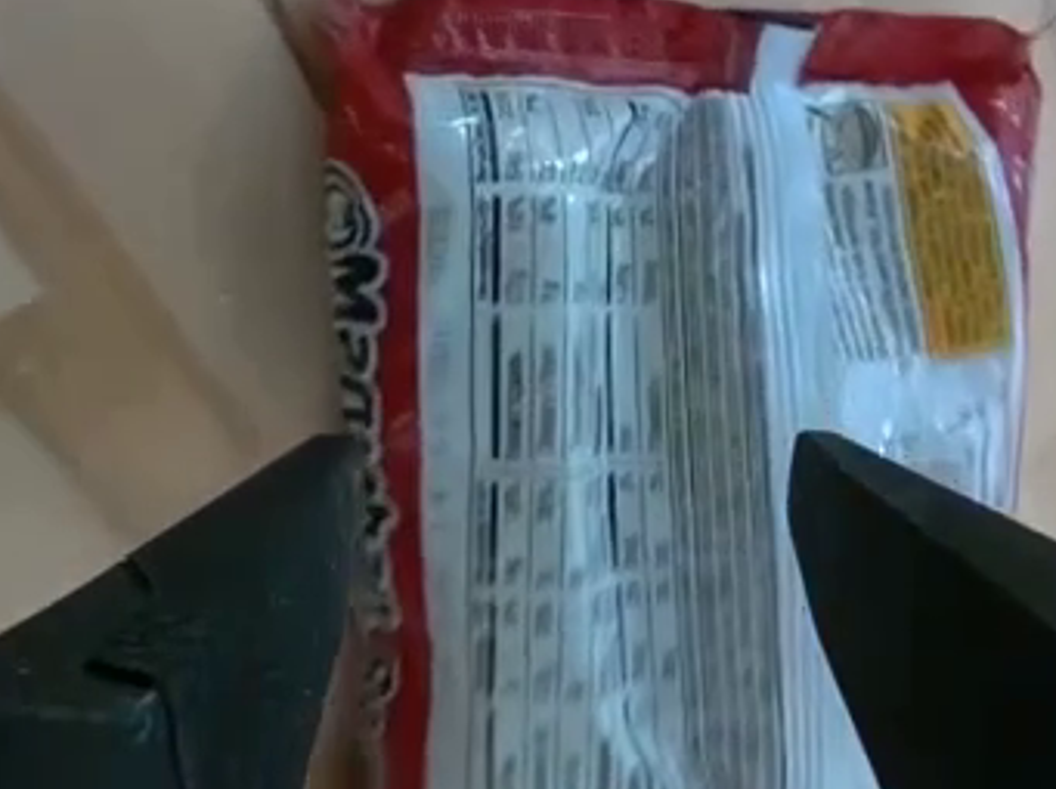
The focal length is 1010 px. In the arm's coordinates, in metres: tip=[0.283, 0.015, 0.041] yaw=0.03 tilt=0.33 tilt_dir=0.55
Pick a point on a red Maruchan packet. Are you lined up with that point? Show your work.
Red Maruchan packet: pixel (679, 388)
Spot straight below the gripper: (528, 423)
Error right in the image: about 0.022 m
Error up in the image: about 0.003 m
Image right, in the arm's axes = (cos(yaw), sin(yaw)) = (cos(0.03), sin(0.03)) = (1.000, 0.030)
Image up, in the arm's axes = (-sin(yaw), cos(yaw)) = (-0.030, 1.000)
Move = error right * image right + error up * image up = 0.022 * (1.000, 0.030) + 0.003 * (-0.030, 1.000) = (0.022, 0.004) m
Goal = tip + move = (0.283, 0.015) + (0.022, 0.004) = (0.305, 0.019) m
Length of the move = sqrt(0.022^2 + 0.004^2) = 0.022 m
Lined up (within 0.02 m)? 0.022 >= 0.02, so no
